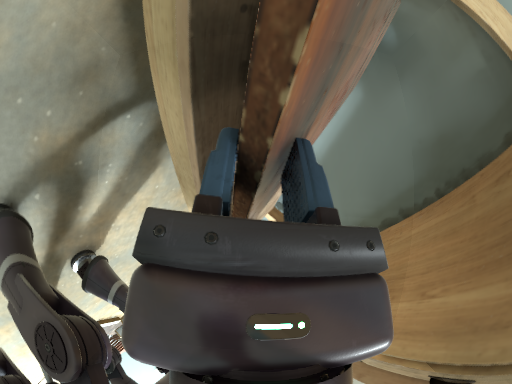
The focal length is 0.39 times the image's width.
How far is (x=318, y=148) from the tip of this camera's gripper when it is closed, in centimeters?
72.8

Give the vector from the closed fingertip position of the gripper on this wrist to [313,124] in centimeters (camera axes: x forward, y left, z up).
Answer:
(2.9, -4.4, 3.3)

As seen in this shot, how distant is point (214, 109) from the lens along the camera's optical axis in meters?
0.16

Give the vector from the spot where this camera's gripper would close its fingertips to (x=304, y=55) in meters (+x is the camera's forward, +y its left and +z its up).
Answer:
(-0.082, -0.010, 0.015)

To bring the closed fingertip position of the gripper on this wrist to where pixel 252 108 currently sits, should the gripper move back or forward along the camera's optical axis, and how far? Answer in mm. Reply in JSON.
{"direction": "back", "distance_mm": 56}

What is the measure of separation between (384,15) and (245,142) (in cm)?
22.1

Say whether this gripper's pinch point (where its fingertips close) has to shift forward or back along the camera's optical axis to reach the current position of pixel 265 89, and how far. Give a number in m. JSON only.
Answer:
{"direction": "back", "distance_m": 0.067}

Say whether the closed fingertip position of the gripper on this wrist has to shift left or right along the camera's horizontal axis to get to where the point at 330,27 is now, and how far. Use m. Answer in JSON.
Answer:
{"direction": "right", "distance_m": 0.020}

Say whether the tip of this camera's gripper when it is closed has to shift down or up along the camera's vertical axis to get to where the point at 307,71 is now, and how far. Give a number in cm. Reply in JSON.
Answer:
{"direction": "up", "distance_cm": 1.7}

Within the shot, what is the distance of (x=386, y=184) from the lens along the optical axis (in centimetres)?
65.5

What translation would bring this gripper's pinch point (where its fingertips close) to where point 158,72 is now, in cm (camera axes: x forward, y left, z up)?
(2.1, 9.5, 8.8)

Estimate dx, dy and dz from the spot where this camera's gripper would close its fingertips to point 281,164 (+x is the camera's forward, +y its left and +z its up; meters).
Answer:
(0.013, -0.014, -0.004)

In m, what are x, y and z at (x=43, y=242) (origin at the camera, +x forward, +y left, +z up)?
(0.273, 0.503, -0.119)

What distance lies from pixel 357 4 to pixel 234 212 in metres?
0.17

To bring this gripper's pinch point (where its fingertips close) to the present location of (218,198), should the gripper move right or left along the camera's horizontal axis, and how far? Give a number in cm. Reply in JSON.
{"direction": "left", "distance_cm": 1.9}

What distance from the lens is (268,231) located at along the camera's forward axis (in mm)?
67

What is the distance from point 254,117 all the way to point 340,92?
0.17 metres

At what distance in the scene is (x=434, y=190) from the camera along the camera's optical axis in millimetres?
506

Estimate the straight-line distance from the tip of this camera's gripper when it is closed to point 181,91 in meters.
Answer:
0.08

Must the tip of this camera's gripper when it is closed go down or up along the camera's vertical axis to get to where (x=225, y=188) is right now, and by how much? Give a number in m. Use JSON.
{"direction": "down", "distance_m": 0.022}
